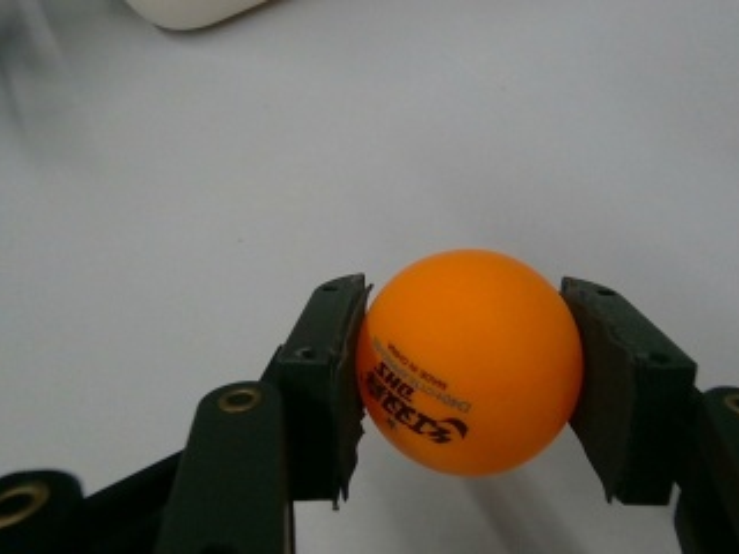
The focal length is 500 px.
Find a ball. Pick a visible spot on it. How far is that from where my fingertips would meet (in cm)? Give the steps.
Where the fingertips would meet: pixel (452, 306), depth: about 11.2 cm
Ball: pixel (469, 354), depth: about 7.5 cm
Forward = object depth - fingertip depth = 7.5 - 11.2 = -3.7 cm
Right of the fingertips: about 0.0 cm
Down from the fingertips: about 0.5 cm
Straight-line distance = sqrt(forward^2 + right^2 + down^2) = sqrt((-3.7)^2 + 0.0^2 + 0.5^2) = 3.7 cm
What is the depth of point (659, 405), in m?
0.07
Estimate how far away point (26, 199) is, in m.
0.21
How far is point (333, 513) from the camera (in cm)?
13.3
